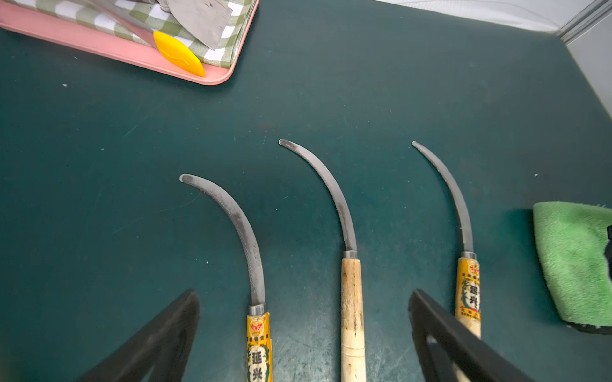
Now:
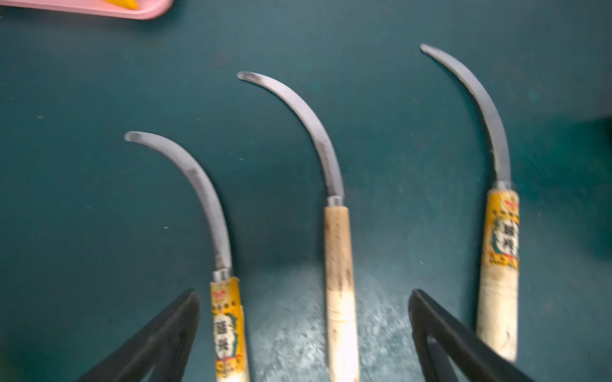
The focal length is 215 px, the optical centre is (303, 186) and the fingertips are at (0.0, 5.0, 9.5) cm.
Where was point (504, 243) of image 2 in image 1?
[471, 300]
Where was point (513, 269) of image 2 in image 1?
[477, 321]
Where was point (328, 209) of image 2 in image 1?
[346, 261]
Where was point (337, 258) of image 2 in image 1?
[352, 302]
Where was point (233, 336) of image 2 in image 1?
[266, 366]
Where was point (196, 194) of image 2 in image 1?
[238, 236]
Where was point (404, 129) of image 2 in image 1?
[400, 202]
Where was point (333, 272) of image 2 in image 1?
[350, 314]
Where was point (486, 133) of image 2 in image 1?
[456, 213]
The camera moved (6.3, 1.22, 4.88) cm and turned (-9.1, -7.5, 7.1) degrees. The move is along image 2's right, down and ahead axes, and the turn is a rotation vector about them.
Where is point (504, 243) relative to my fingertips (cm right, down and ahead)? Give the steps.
Same point in image 1: (471, 300)
Lens distortion: small, but non-square pixels can throw off triangulation
Depth by eye ≈ 18.2 cm
Right of the camera ≈ 17.1 cm
Down from the camera ≈ 4.6 cm
Offset = (right, down, depth) - fingertips = (17.1, 4.6, 18.2) - (0.0, 5.0, 9.5) = (17.1, -0.4, 8.7) cm
If I closed now, would that point be between the fingertips? no
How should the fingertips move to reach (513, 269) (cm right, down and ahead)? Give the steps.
Same point in image 1: (477, 321)
Lens distortion: small
Corrected for the turn = (477, 321) rotated by (9.1, 7.5, -7.1) degrees = (527, 266)
Shift in x = 527 - 513 = 14 px
Pixels from centre = 527 - 303 = 224 px
Depth = (focal length × move right - pixels from centre × move ahead) / shift = (215 × 6.3 - 224 × 4.88) / 14 = (1354.5 - 1093.12) / 14 = 261.38 / 14 = 18.7 cm
Right of the camera ≈ 18.4 cm
Down from the camera ≈ 6.8 cm
Offset = (right, down, depth) - fingertips = (18.4, 6.8, 18.7) - (0.0, 5.0, 9.5) = (18.4, 1.8, 9.2) cm
If I closed now, would that point be between the fingertips? no
